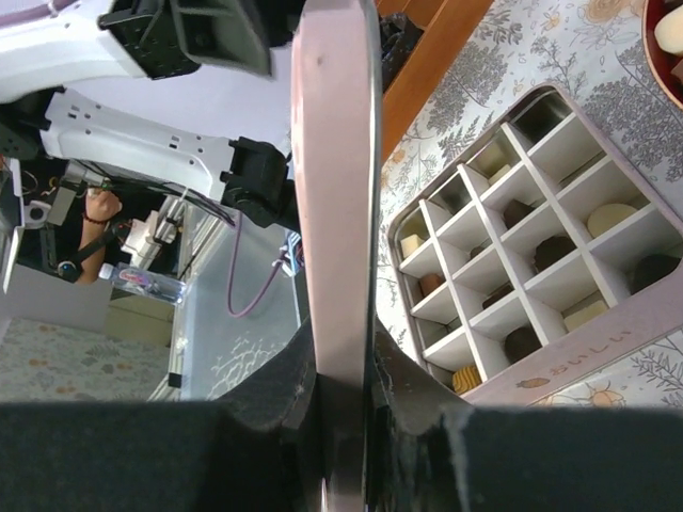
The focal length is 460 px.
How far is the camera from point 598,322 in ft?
0.787

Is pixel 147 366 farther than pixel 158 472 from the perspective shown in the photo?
Yes

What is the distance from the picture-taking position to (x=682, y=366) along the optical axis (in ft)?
0.814

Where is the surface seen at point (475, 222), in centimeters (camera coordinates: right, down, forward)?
(10.5, -2.6, 36.0)

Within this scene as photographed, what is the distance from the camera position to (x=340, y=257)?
80 millimetres

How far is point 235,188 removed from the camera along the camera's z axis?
0.540 meters

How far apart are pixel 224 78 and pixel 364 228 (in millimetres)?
788

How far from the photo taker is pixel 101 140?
0.499m

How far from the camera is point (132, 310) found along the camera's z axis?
252.8cm

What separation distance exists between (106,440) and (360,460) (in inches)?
2.93

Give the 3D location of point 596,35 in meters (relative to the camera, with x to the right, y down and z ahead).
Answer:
(0.210, -0.182, 0.375)

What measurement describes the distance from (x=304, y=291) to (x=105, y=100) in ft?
1.573

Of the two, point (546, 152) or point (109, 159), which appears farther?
point (109, 159)

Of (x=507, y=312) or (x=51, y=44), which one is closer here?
(x=507, y=312)

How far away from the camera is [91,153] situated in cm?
51.0

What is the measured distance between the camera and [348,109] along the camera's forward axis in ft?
0.228

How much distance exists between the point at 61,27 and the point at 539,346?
42.7 centimetres

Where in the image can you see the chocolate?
(555, 251)
